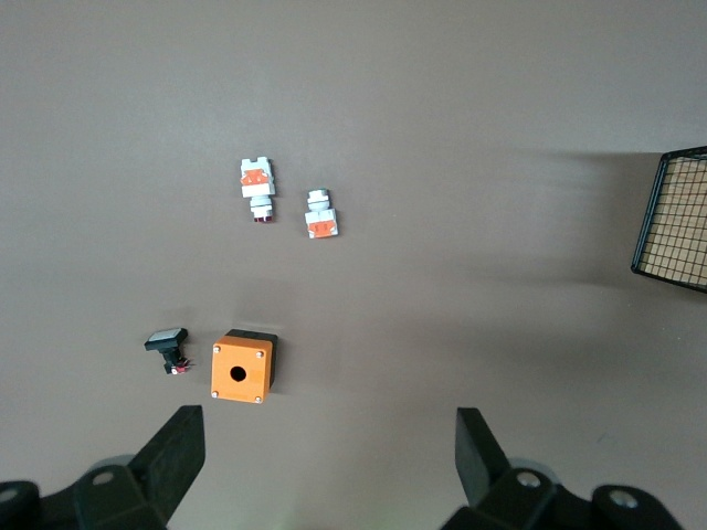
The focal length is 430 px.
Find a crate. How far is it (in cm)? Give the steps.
Pixel: (671, 248)
Edge pixels: (668, 152), (668, 282)
Size in the image = 282 − 152 = 130 px
Actual size ≈ 16.4 cm
Depth = focal length × actual size ÷ size in the image = 430 × 16.4 ÷ 130 = 54.2 cm
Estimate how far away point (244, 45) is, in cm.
55.4
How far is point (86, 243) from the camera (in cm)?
61.1
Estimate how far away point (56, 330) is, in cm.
63.6
